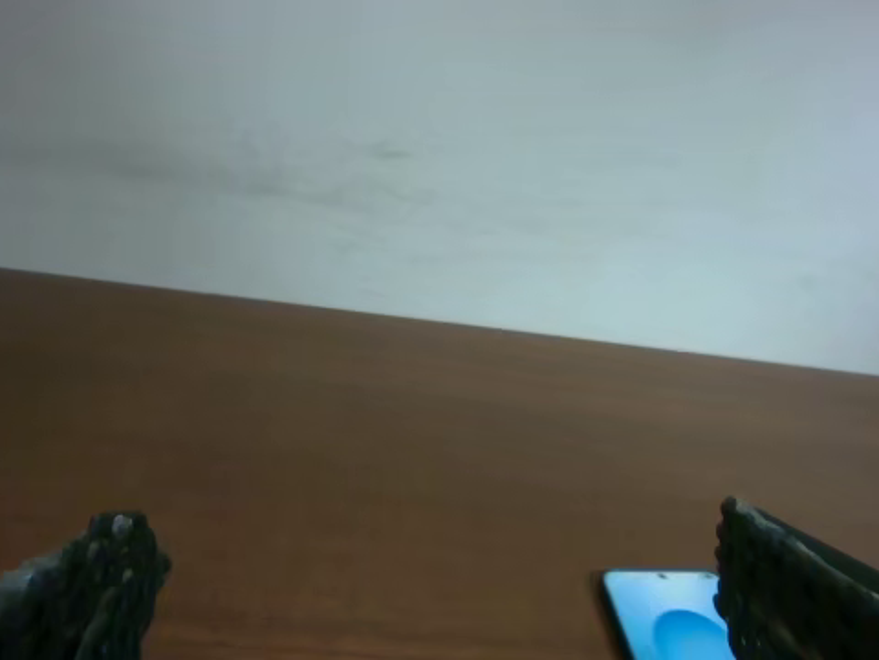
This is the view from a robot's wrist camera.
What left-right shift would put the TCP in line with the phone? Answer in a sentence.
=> Taken left-right from the claw, the phone is located 12.2 cm right.
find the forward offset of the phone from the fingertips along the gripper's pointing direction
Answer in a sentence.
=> The phone lies ahead of the gripper tips, along the gripper axis, by 14.1 cm.
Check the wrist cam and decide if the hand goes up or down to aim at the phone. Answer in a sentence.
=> To point right at the phone, the image-frame shift for the gripper is down.
